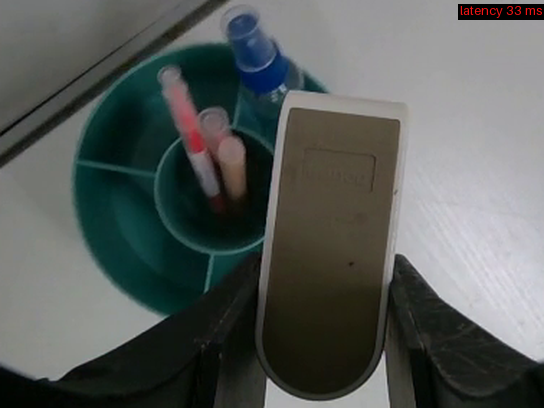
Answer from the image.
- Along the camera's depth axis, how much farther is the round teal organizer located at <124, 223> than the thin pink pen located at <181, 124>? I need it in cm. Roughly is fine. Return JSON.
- {"value_cm": 8}
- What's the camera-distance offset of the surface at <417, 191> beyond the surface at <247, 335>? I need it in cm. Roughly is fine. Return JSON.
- {"value_cm": 28}
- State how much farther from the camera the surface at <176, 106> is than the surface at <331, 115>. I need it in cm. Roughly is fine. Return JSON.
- {"value_cm": 12}
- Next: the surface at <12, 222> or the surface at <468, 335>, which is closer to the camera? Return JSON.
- {"value": "surface at <468, 335>"}
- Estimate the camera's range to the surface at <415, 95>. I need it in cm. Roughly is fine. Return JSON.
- {"value_cm": 39}
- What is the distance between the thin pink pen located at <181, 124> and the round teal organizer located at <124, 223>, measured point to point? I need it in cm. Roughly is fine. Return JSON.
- {"value_cm": 10}
